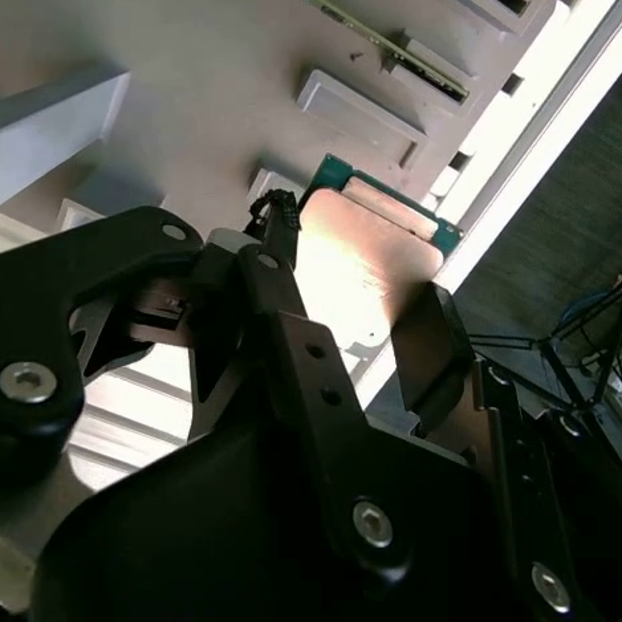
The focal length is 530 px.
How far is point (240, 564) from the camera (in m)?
0.06
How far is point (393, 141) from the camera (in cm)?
23.1
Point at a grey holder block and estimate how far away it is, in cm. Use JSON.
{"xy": [328, 98], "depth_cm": 21.9}
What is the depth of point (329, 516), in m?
0.06
